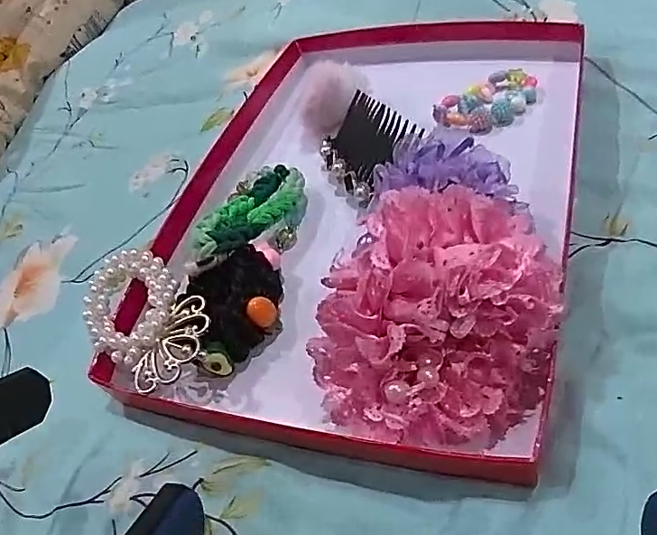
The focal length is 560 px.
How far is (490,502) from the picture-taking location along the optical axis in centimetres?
17.1

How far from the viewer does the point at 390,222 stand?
187 millimetres

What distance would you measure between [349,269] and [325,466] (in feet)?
0.249

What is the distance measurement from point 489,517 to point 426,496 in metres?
0.025

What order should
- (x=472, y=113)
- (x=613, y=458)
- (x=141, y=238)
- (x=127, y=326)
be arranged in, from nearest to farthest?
(x=613, y=458)
(x=127, y=326)
(x=472, y=113)
(x=141, y=238)

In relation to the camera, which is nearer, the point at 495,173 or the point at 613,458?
the point at 613,458

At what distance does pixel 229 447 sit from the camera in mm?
223

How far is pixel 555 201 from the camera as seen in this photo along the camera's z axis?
254mm

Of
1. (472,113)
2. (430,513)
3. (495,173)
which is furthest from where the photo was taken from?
(472,113)

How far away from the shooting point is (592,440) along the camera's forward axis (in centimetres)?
16.7

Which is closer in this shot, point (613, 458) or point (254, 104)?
point (613, 458)

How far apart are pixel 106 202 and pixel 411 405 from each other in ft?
1.032

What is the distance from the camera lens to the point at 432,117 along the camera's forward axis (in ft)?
1.069

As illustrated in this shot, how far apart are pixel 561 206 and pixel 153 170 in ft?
0.962

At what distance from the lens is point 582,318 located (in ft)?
0.672

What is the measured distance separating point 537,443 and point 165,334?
0.168m

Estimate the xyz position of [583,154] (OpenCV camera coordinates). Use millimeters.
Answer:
(134, -64, 272)

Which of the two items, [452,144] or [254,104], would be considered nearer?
[452,144]

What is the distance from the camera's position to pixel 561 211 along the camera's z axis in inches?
9.79

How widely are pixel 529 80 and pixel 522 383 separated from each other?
21.0 cm

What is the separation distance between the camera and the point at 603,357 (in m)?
0.188

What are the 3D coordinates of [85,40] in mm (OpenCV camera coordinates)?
(-332, -306, 651)

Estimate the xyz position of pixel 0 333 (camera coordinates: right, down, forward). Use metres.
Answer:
(-0.240, 0.040, 0.351)
